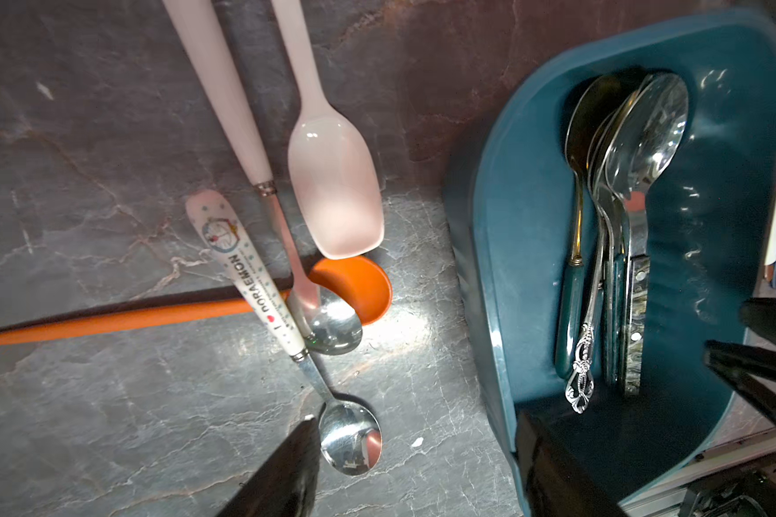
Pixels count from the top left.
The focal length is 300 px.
Q1. Determine the displacement, expressed in the gripper frame, that brings the fingertips to the cartoon spoon seen at (256, 285).
a. left: 7.2 centimetres, down: 2.1 centimetres, forward: 5.1 centimetres
b. right: 7.2 centimetres, down: 2.1 centimetres, forward: 5.1 centimetres
c. left: 7.2 centimetres, up: 2.1 centimetres, forward: 5.1 centimetres
d. right: 7.2 centimetres, up: 2.1 centimetres, forward: 5.1 centimetres
A1. c

